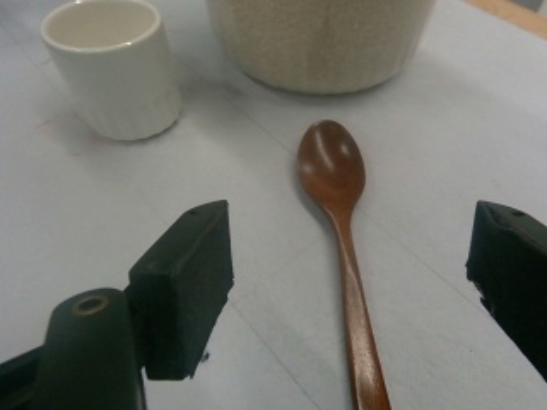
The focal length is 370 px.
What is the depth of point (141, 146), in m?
0.246
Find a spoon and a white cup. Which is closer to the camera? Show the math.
Spoon: pixel (332, 173), depth ~ 22.0 cm
White cup: pixel (89, 53), depth ~ 19.1 cm
Comparison: 19.1 < 22.0
Closer to the camera: white cup
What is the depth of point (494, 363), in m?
0.177
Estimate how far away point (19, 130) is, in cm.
24.8
